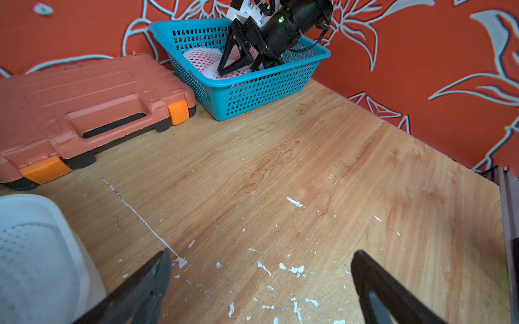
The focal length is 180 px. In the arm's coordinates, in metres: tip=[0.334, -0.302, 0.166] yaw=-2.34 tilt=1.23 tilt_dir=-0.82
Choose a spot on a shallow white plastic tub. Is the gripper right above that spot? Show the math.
Shallow white plastic tub: at (51, 284)
Where the gripper would land: (243, 302)
Error right in the image: about -0.150 m
Error up in the image: about 0.001 m
Image right, in the arm's axes = (cos(yaw), sin(yaw)) = (cos(-2.34), sin(-2.34)) = (-0.696, -0.718)
Image up, in the arm's axes = (-sin(yaw), cos(yaw)) = (0.718, -0.696)
Move = error right * image right + error up * image up = -0.150 * (-0.696, -0.718) + 0.001 * (0.718, -0.696) = (0.105, 0.107) m
Goal = tip + move = (0.334, -0.302) + (0.105, 0.107) = (0.439, -0.195) m
Distance to move = sqrt(0.105^2 + 0.107^2) = 0.150 m
Lined up (within 0.02 m)? 0.150 >= 0.02, so no
